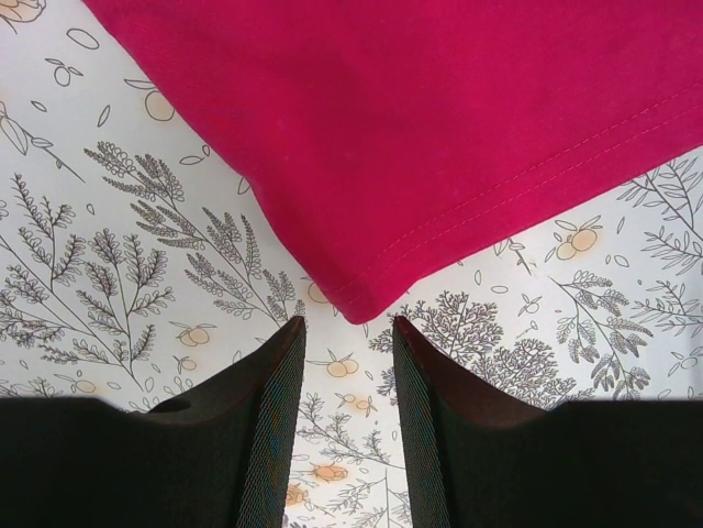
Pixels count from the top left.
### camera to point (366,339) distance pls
It's roughly 19.7 cm from the lens.

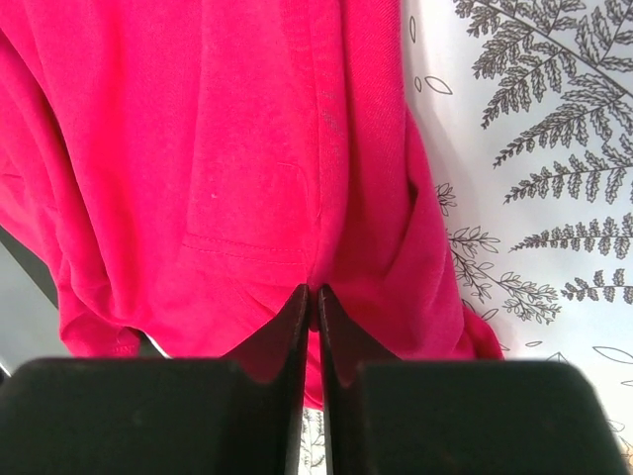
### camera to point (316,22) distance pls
It's roughly 12.0 cm from the lens.

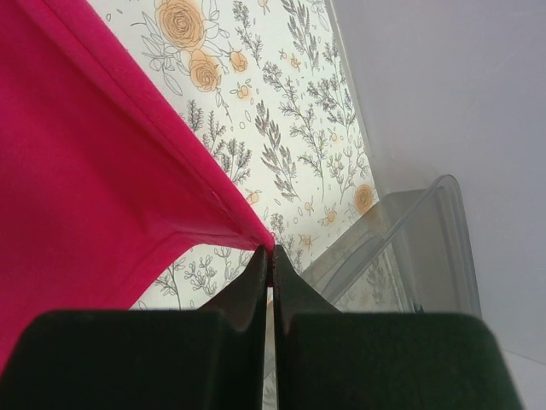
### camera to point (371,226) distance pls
It's roughly 37.4 cm from the lens.

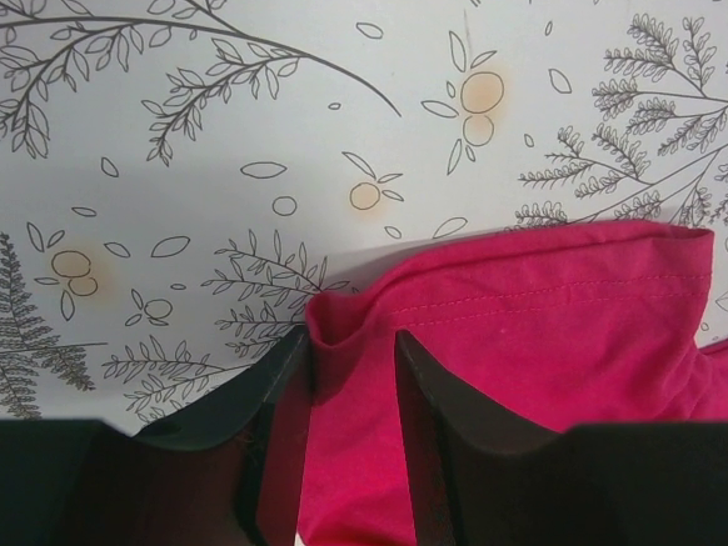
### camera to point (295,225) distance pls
It's roughly 13.5 cm from the lens.

